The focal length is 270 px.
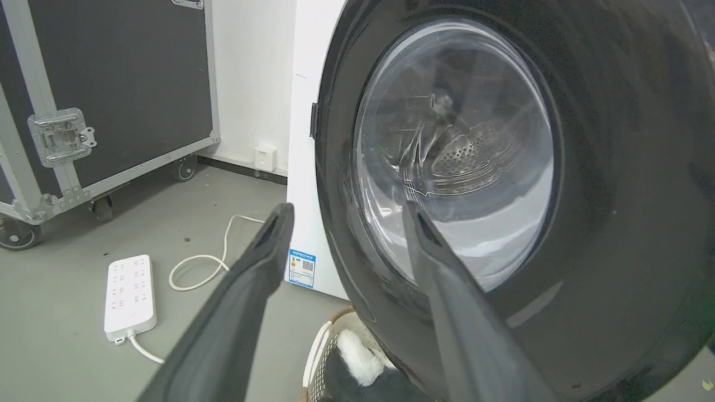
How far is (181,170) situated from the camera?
1140 mm

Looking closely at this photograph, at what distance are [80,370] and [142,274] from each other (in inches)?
9.13

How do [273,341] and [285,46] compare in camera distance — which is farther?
[285,46]

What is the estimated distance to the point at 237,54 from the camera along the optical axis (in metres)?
1.05

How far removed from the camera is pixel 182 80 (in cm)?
96.4

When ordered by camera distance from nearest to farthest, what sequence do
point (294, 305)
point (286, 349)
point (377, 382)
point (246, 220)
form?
point (377, 382)
point (286, 349)
point (294, 305)
point (246, 220)

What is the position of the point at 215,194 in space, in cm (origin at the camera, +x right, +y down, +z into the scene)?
(-57.0, -0.3, 111.2)

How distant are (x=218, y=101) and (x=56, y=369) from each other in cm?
100.5

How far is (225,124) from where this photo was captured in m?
1.20

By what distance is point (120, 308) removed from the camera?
0.58 meters

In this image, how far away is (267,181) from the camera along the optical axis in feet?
4.15

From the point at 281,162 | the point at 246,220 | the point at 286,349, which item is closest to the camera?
the point at 286,349

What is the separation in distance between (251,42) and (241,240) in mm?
739

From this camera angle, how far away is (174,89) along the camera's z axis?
37.09 inches

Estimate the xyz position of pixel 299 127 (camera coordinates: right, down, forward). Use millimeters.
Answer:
(-104, -128, 514)

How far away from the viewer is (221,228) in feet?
3.02

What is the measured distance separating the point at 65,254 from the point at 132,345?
42.7 centimetres

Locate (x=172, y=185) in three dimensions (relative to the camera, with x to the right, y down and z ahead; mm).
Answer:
(-766, -39, 1136)

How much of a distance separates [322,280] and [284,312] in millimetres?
120

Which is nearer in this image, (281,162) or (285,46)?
(285,46)

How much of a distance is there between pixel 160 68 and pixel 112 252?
59.2 cm

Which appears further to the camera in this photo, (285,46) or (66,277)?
(285,46)

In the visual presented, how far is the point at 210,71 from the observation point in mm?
1080
